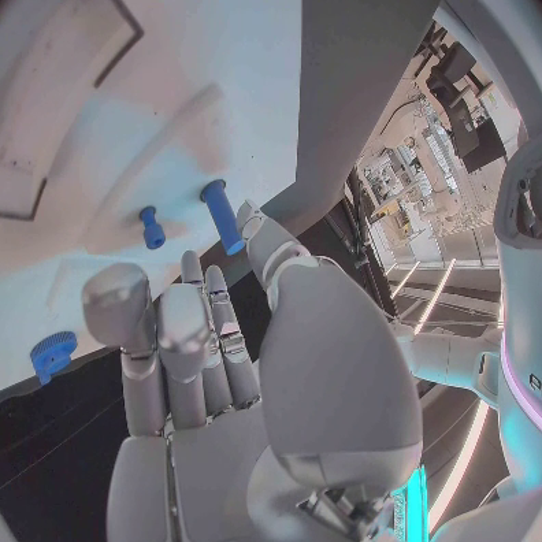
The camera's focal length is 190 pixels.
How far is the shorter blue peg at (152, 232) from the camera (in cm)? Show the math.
Actual size ≈ 2.3 cm
Opposite edges: (148, 206), (156, 248)
Size in pixels = √((156 − 148)² + (248 − 206)²) = 43 px
Depth = focal length × actual size ÷ size in pixels = 190 × 2.3 ÷ 43 = 10.2 cm
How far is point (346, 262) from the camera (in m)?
0.64
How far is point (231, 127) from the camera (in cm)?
9.3
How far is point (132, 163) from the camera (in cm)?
6.7
